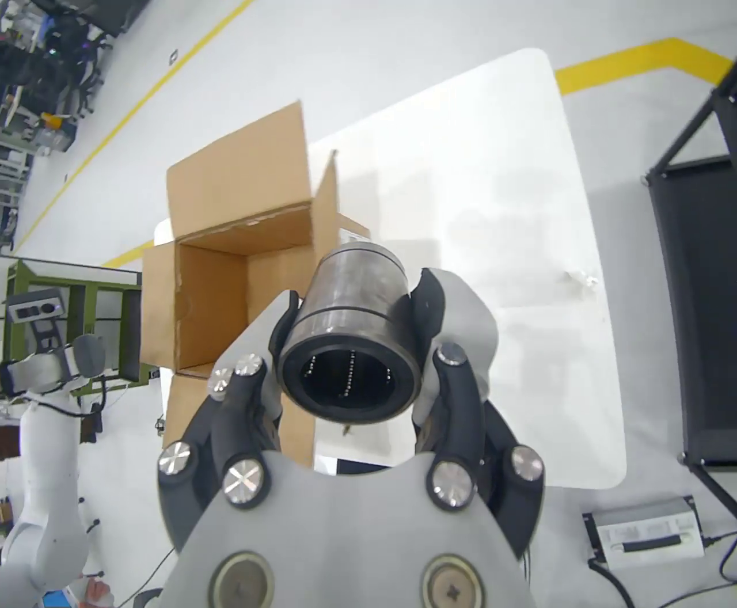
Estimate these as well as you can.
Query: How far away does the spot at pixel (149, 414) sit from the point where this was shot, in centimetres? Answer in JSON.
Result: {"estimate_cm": 190.4}
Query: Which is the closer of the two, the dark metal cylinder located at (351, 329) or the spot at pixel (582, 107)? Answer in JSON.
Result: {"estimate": "dark metal cylinder located at (351, 329)"}
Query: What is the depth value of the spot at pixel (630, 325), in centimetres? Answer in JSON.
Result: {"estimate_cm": 72.2}
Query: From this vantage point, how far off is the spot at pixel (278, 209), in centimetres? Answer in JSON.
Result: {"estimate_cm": 34.9}
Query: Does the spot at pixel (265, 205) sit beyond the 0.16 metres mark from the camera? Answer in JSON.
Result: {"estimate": true}
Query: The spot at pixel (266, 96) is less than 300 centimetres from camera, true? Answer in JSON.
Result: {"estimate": true}
